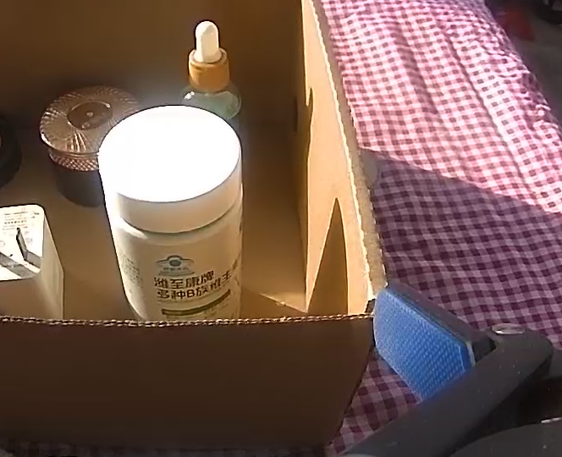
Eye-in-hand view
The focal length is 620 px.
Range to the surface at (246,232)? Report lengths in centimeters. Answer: 31.9
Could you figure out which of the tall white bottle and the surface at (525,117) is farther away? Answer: surface at (525,117)
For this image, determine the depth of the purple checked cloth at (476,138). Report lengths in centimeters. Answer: 37.9
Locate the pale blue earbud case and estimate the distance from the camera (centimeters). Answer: not visible
